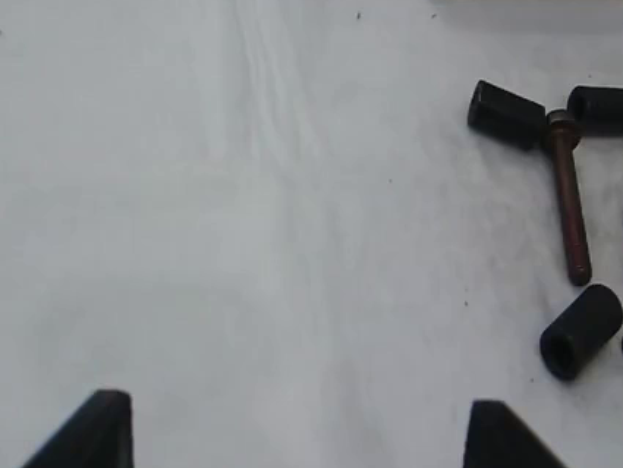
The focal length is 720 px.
Q1. Depth reading at the spot at pixel (79, 90)? Use cm.
A1. 28.4

Q2. Depth reading at the spot at pixel (289, 311)? Use cm.
A2. 23.3

Q3. Depth reading at the spot at pixel (598, 467)? Use cm.
A3. 22.3

